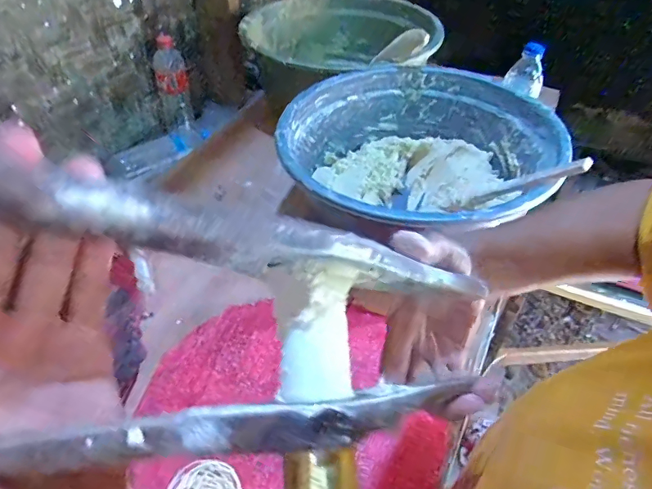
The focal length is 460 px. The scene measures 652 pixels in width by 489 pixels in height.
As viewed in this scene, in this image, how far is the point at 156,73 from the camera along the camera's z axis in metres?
1.073

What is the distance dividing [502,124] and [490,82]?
0.257ft

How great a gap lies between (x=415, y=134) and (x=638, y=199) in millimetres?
524

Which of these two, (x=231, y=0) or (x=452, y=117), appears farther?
(x=231, y=0)

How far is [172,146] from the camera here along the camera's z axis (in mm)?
1045

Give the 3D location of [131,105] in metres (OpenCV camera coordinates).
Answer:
(-0.432, -0.311, 1.053)

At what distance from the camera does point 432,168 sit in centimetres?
84.3

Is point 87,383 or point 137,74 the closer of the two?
point 87,383

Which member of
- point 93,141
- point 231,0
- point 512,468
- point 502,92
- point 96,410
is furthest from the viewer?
point 231,0

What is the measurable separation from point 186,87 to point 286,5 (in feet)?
1.026

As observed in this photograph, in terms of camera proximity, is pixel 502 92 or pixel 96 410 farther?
pixel 502 92

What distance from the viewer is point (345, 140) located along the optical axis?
86.8cm

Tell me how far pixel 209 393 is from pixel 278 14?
933 millimetres

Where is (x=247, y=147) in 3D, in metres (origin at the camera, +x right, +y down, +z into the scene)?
(-0.152, -0.190, 0.913)

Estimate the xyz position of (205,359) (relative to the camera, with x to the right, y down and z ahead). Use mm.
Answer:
(-149, 143, 586)

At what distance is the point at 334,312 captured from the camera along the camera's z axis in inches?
8.90

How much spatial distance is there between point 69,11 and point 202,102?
1.082 ft

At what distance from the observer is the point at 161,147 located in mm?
1035

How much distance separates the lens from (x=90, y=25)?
916mm

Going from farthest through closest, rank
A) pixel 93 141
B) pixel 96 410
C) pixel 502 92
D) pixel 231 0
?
pixel 231 0
pixel 93 141
pixel 502 92
pixel 96 410

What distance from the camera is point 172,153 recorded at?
1.046 meters

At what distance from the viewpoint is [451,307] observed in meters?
0.351

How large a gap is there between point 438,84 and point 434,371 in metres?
0.637
